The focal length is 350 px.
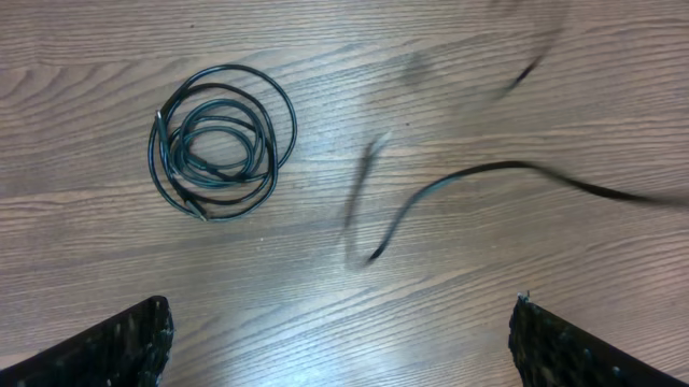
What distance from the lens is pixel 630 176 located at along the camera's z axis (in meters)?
0.47

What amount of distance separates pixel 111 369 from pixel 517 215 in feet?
1.51

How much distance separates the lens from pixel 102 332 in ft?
0.23

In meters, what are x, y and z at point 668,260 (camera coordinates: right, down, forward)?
(0.458, 0.095, 0.493)

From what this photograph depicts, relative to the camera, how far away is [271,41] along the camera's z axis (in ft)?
1.24

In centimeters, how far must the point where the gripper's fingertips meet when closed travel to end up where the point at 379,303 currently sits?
34.8

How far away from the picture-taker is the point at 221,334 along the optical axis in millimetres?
398

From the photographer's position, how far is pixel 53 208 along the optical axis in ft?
1.17

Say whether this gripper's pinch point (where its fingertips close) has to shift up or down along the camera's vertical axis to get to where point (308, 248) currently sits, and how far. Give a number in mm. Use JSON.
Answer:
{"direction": "down", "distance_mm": 30}

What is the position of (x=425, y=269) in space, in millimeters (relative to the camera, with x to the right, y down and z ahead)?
(99, 93, 432)

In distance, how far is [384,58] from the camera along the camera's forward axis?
0.40 m

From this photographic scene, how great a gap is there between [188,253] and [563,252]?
0.47 m

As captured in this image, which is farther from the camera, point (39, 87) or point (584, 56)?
point (584, 56)

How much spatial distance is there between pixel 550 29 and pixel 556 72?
0.05m

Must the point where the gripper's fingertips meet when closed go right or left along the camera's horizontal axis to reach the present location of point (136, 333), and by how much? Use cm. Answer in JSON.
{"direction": "left", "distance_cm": 4.7}

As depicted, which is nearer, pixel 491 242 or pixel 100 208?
pixel 100 208

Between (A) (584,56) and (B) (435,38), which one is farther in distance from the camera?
(A) (584,56)

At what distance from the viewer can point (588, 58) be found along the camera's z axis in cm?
44.2

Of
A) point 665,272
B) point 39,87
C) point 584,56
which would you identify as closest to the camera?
point 39,87

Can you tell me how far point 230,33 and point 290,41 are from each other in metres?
0.06

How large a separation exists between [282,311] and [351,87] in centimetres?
27.0

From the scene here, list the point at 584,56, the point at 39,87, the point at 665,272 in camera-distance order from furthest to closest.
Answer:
the point at 665,272
the point at 584,56
the point at 39,87

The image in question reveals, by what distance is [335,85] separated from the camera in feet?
1.29

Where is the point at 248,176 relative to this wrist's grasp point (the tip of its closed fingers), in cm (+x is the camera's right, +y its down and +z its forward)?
(-10.6, -5.3, 28.8)

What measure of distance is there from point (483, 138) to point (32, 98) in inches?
19.24

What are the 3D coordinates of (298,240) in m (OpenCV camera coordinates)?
(-0.054, 0.053, 0.402)

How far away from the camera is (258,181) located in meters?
0.39
